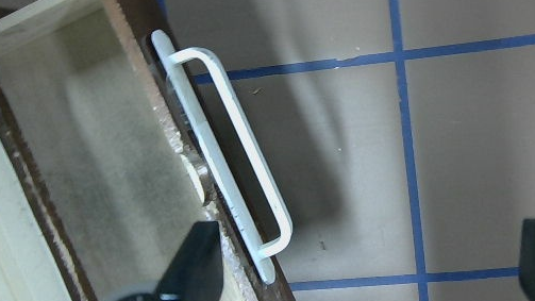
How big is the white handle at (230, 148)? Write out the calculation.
Physical span ≈ 16.2 cm
Edges: (185, 49), (277, 252)
Apparent span = √((277 - 185)² + (252 - 49)²) = 223 px
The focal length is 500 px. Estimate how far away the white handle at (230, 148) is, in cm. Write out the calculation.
Depth = focal length × physical span / apparent span = 500 × 16.2 / 223 = 36.3 cm
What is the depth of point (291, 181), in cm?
52.0
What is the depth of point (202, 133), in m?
0.356
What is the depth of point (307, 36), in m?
0.499
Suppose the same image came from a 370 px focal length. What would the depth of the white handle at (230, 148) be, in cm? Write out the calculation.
Depth = focal length × physical span / apparent span = 370 × 16.2 / 223 = 26.9 cm
